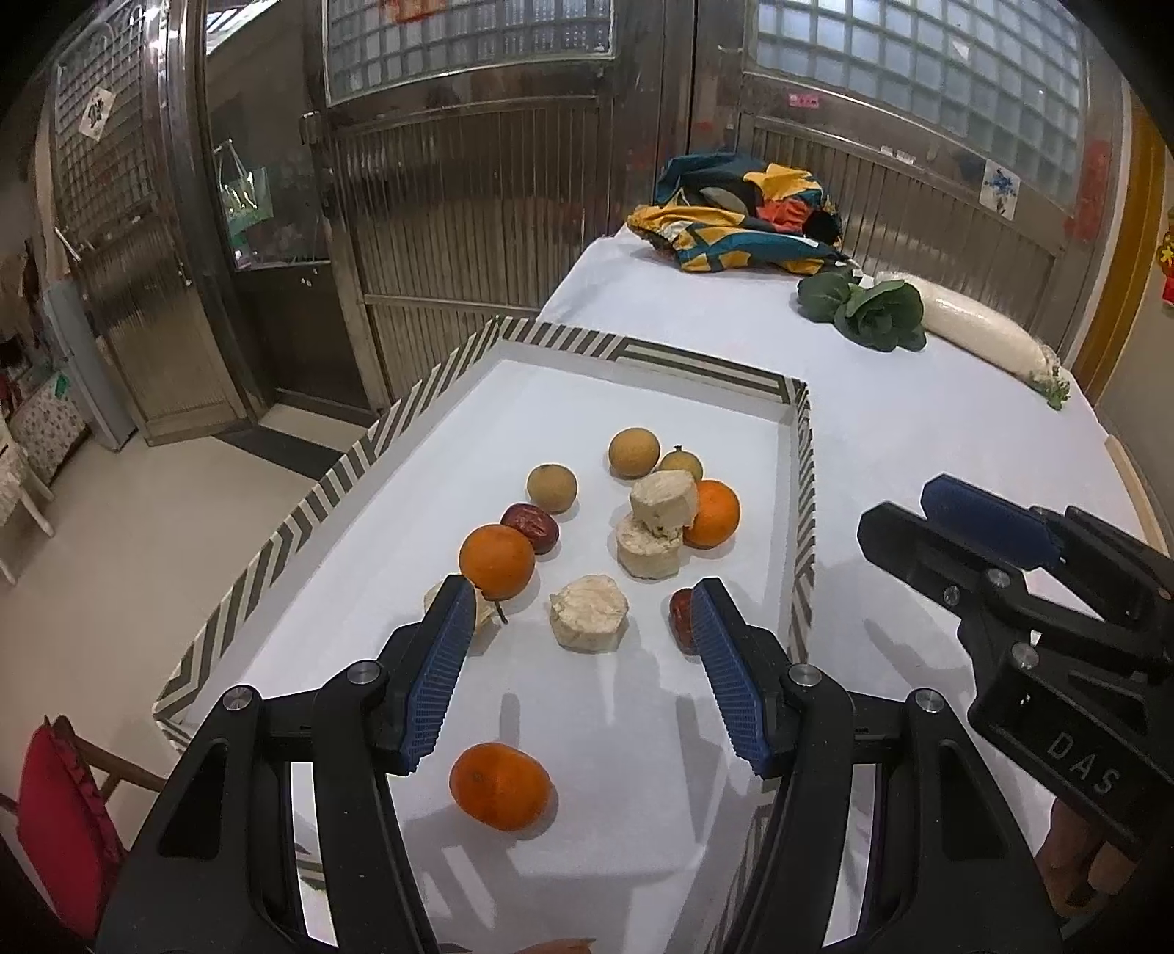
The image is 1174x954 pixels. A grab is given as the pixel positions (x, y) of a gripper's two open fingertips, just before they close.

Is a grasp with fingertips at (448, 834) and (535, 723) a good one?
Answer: Yes

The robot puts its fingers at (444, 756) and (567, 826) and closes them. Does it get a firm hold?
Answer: Yes

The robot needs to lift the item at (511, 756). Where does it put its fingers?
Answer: [[469, 843], [542, 733]]

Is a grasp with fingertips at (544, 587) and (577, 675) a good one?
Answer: No

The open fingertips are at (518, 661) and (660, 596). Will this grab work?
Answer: Yes

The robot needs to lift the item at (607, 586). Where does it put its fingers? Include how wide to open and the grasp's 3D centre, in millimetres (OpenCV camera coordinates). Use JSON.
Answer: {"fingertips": [[533, 637], [639, 599]], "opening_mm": 49, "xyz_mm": [2, 58, 184]}

